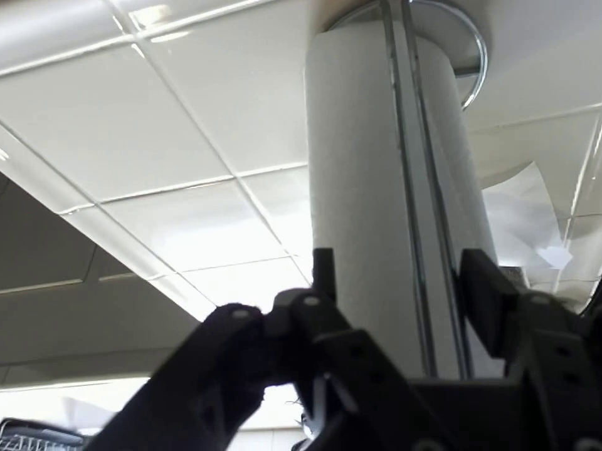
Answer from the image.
1. Which is nearest the camera out of the spot at pixel (74, 72) and the spot at pixel (168, 399)?
the spot at pixel (168, 399)
2. Is the spot at pixel (272, 358) further away from the camera than the spot at pixel (543, 409)? True or false?
true
3. What is the Euclidean distance between the spot at pixel (74, 72) and the spot at pixel (543, 409)?
358 millimeters
4. I need to know: is the spot at pixel (493, 104) over 600 millimeters from the camera? True or false?
false
5. Could you estimate how far the spot at pixel (39, 264) is from the camera?
1297 millimeters
6. In three-dimensional space, how far apart are the spot at pixel (168, 399) and the spot at pixel (272, 358)?
33 millimeters
7. Estimate the distance from the camera to the spot at pixel (4, 61).
328 millimeters
8. How far would I have to move to get from the spot at pixel (493, 104) to the spot at pixel (39, 264) in a straight line?
1306 millimeters
